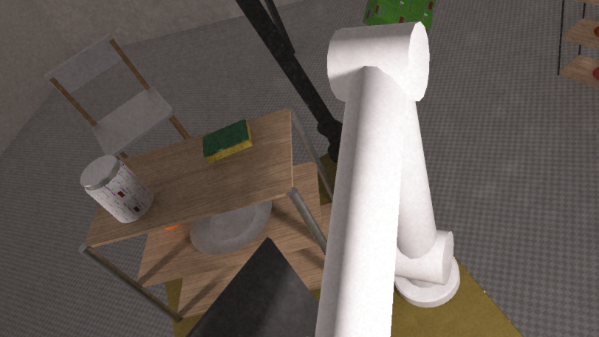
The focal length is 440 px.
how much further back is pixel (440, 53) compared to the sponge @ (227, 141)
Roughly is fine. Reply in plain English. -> The camera's distance to pixel (440, 53) is greater than its distance to the sponge @ (227, 141) by 1.8 meters.
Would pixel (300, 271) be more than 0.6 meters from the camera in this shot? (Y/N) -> Y
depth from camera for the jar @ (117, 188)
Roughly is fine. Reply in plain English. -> In camera coordinates, the jar @ (117, 188) has a depth of 0.8 meters.
